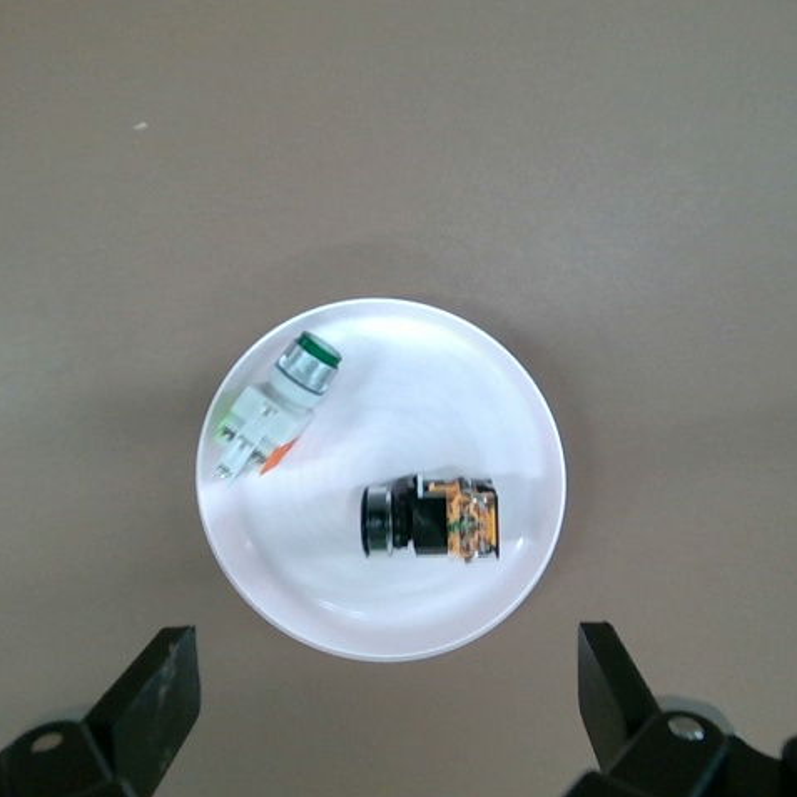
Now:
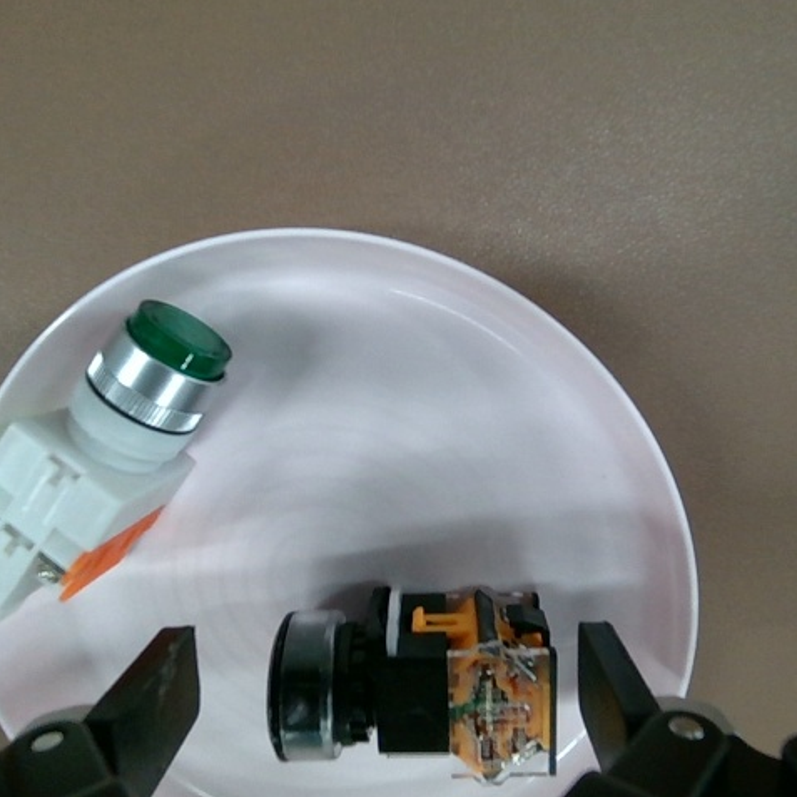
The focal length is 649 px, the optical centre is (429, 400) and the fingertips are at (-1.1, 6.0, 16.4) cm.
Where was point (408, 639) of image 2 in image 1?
[427, 493]
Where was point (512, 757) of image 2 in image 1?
[477, 549]
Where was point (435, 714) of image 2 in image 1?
[440, 527]
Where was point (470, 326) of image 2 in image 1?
[457, 345]
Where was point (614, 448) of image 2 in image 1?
[528, 410]
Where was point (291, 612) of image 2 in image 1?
[367, 486]
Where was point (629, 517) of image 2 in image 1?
[535, 444]
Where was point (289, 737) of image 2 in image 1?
[371, 543]
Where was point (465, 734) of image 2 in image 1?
[455, 537]
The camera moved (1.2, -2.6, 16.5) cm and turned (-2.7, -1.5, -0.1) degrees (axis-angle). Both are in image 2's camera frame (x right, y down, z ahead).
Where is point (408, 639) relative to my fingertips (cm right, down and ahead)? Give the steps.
In image 1: (427, 493)
Lens distortion: small
Without the rotation = (427, 493) rotated by (2.7, 1.5, 0.1) degrees = (444, 462)
Parallax in y = 462 - 639 = -177 px
Pixels from centre = 462 - 400 = 62 px
Depth = (focal length * move down - pixels from centre * move ahead) / parallax = (649 * (-2.6) - 62 * 16.5) / (-177) = (-1687.4 - 1023) / (-177) = -2710.4 / (-177) = 15.3 cm
Right of the camera = (x - centre x) * depth / focal length = (408 - 429) * 15.3 / 649 = -0.5 cm
Down from the camera = (y - centre y) * depth / focal length = (639 - 400) * 15.3 / 649 = 5.6 cm
From the fingertips = (right, down, depth) - fingertips = (-0.5, 5.6, 15.3) - (-1.1, 6.0, 16.4) = (0.6, -0.4, -1.1) cm
Would the fingertips close on that exact spot? yes
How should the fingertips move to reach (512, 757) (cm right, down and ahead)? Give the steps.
In image 1: (477, 549)
Lens distortion: small
Without the rotation = (477, 549) rotated by (2.7, 1.5, 0.1) degrees = (493, 518)
Parallax in y = 518 - 757 = -239 px
Pixels from centre = 518 - 400 = 118 px
Depth = (focal length * move down - pixels from centre * move ahead) / parallax = (649 * (-2.6) - 118 * 16.5) / (-239) = (-1687.4 - 1947) / (-239) = -3634.4 / (-239) = 15.2 cm
Right of the camera = (x - centre x) * depth / focal length = (512 - 429) * 15.2 / 649 = 1.9 cm
Down from the camera = (y - centre y) * depth / focal length = (757 - 400) * 15.2 / 649 = 8.4 cm
From the fingertips = (right, down, depth) - fingertips = (1.9, 8.4, 15.2) - (-1.1, 6.0, 16.4) = (3.0, 2.4, -1.2) cm
Would the fingertips close on that exact spot? no
